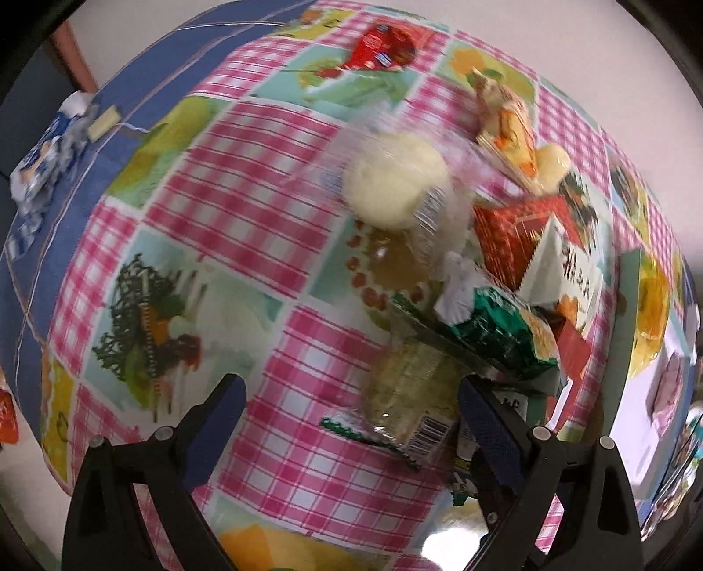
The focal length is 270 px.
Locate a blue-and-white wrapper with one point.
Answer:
(48,154)

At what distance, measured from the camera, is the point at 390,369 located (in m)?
0.114

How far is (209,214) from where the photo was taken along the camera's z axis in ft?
0.454

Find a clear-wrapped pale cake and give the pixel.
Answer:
(411, 391)

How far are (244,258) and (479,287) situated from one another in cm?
11.6

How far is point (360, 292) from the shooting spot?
0.139 meters

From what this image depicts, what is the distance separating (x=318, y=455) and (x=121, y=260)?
6.71 inches

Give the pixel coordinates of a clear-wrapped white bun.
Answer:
[396,180]

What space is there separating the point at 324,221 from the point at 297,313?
0.053 metres

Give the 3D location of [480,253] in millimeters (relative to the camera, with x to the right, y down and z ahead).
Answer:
(80, -30, 150)

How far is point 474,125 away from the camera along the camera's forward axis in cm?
17.0

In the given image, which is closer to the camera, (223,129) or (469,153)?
(469,153)

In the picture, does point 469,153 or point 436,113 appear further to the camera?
point 436,113

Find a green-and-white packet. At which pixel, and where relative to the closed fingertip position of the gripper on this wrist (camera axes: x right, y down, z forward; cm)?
[492, 330], offset (5.5, -2.4, -3.7)

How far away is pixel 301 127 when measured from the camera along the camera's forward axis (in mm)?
154

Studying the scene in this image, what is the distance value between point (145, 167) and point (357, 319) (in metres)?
0.193

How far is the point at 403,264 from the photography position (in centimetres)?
14.4

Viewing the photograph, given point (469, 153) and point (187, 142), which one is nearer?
point (469, 153)

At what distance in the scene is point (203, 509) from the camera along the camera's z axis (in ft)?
0.358

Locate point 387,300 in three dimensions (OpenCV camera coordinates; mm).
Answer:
(19, -1, 140)

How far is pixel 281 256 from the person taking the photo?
0.139 meters
